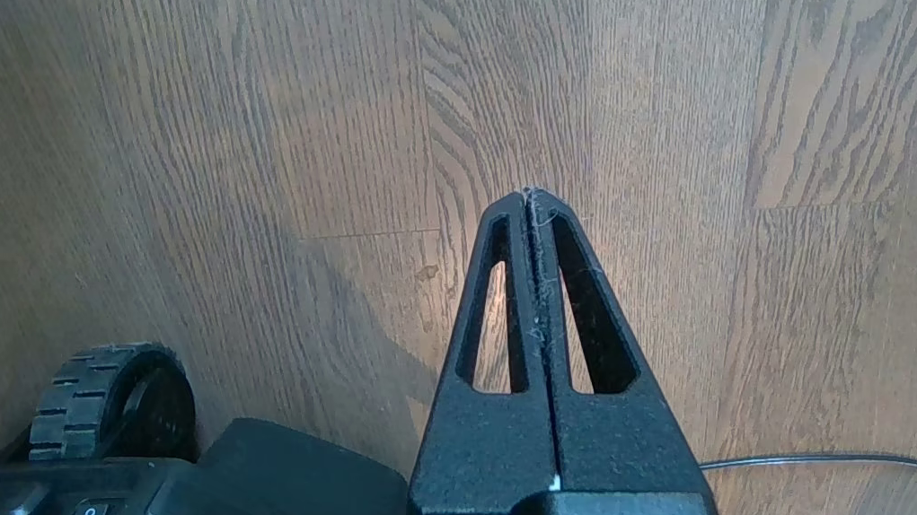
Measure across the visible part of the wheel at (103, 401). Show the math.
True span ≈ 12.0 cm
Edge pixels: (40, 402), (192, 400)
Span in the image = √((192 - 40)² + (402 - 400)²) = 152 px
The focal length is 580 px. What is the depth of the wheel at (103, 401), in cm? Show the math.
Depth = focal length × true span / span in the image = 580 × 12.0 / 152 = 45.8 cm
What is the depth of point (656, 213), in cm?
46.6
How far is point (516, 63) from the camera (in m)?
0.42
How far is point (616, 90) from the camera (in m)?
0.43
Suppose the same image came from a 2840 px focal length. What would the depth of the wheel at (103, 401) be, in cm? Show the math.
Depth = focal length × true span / span in the image = 2840 × 12.0 / 152 = 224.2 cm
